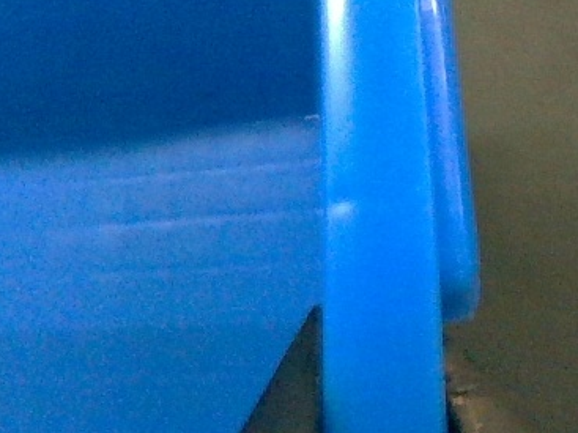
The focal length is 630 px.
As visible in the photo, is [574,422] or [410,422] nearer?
[410,422]

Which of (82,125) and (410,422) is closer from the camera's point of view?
(410,422)

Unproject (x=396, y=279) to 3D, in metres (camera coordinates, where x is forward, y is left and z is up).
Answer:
(0.079, -0.013, -0.008)

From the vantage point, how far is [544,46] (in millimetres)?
403

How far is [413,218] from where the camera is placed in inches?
3.18

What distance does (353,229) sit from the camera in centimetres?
8.1

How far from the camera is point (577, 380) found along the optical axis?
0.33 m

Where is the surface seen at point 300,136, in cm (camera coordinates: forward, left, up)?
(26.9, -0.5, 3.5)

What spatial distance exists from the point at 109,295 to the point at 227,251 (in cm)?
5.3

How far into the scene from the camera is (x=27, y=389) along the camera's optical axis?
0.26 metres

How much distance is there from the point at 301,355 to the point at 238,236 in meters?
0.18

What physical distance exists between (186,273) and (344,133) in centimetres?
18.3

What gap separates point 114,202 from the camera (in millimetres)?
275

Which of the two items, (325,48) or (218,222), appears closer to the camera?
(325,48)

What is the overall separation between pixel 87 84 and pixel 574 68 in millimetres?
298

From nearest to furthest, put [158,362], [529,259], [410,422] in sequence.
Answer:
[410,422] < [158,362] < [529,259]

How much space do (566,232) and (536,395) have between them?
0.09 m

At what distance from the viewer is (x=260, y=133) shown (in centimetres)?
27.1

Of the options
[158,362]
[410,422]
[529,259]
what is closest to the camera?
[410,422]

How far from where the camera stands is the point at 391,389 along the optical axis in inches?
2.96

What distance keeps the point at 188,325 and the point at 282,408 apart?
182mm

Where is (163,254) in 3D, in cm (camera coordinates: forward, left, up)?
(26.4, 5.2, -1.5)

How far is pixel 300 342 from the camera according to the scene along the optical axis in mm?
87
